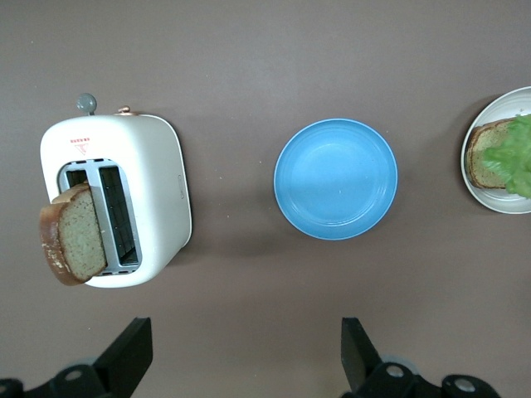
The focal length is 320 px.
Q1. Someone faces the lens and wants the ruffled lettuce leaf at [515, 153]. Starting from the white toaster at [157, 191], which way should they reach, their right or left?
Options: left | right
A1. left

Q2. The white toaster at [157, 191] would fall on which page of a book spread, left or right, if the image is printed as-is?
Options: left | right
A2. left

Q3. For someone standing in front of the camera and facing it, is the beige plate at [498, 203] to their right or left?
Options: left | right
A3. left

